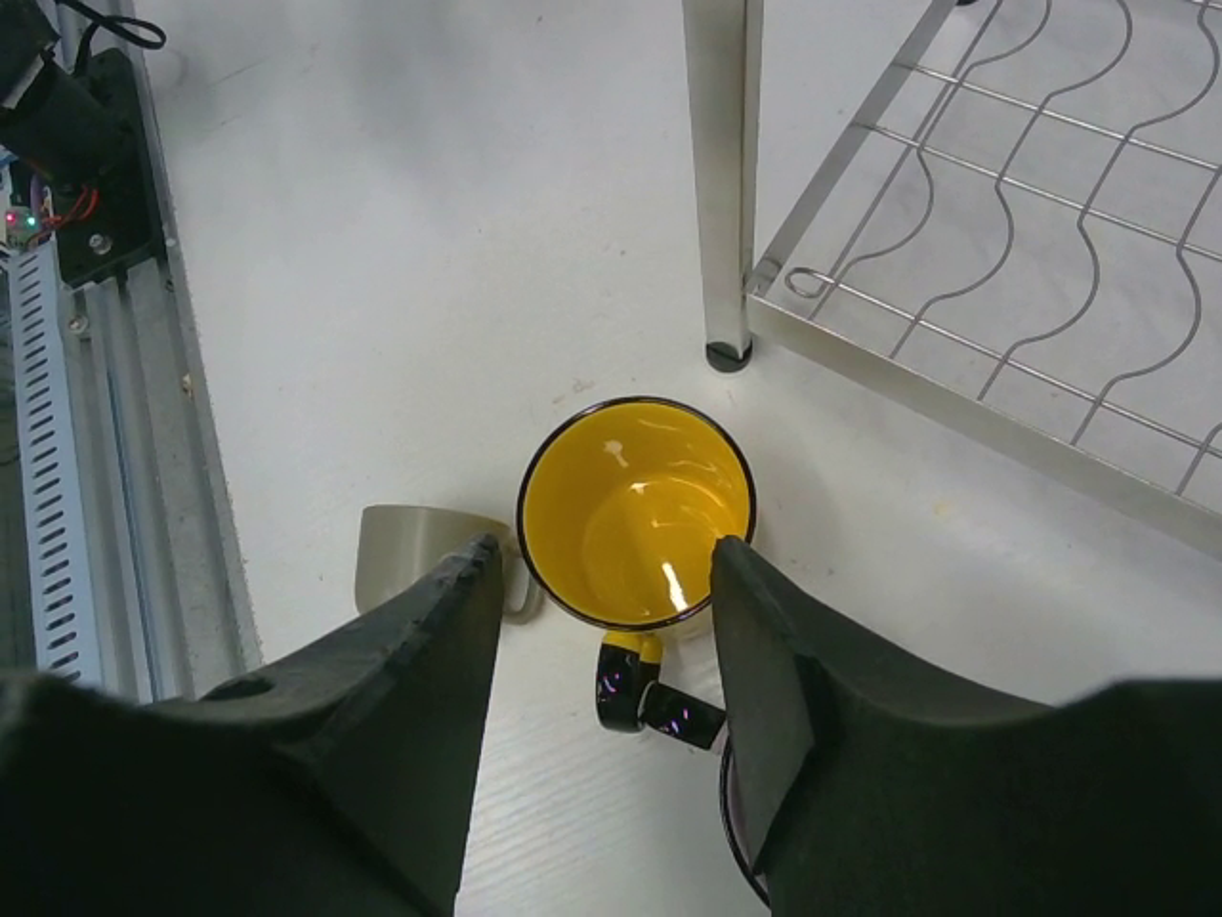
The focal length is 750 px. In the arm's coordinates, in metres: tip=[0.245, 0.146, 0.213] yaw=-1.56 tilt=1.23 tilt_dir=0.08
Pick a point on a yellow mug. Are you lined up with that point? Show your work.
Yellow mug: at (634, 488)
Going straight down, the gripper lands at: (673, 626)
Offset right in the image ≈ -0.025 m
Offset up in the image ≈ 0.075 m
Image right, in the arm's axes = (cos(yaw), sin(yaw)) = (cos(-1.56), sin(-1.56)) = (0.011, -1.000)
Image up, in the arm's axes = (-sin(yaw), cos(yaw)) = (1.000, 0.011)
Move = offset right × image right + offset up × image up = -0.025 × (0.011, -1.000) + 0.075 × (1.000, 0.011) = (0.075, 0.026) m
Goal = tip + move = (0.245, 0.146) + (0.075, 0.026) = (0.320, 0.172) m
Length of the move = √(0.075² + 0.026²) = 0.079 m
Lined up (within 0.02 m)? 0.079 ≥ 0.02, so no
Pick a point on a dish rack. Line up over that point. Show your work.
Dish rack: at (999, 249)
Going straight down, the gripper lands at: (673, 626)
Offset right in the image ≈ 0.158 m
Offset up in the image ≈ 0.191 m
Image right, in the arm's axes = (cos(yaw), sin(yaw)) = (cos(-1.56), sin(-1.56)) = (0.011, -1.000)
Image up, in the arm's axes = (-sin(yaw), cos(yaw)) = (1.000, 0.011)
Move = offset right × image right + offset up × image up = 0.158 × (0.011, -1.000) + 0.191 × (1.000, 0.011) = (0.193, -0.156) m
Goal = tip + move = (0.245, 0.146) + (0.193, -0.156) = (0.438, -0.010) m
Length of the move = √(0.193² + (-0.156)²) = 0.248 m
Lined up to begin with (within 0.02 m)? 0.248 ≥ 0.02, so no
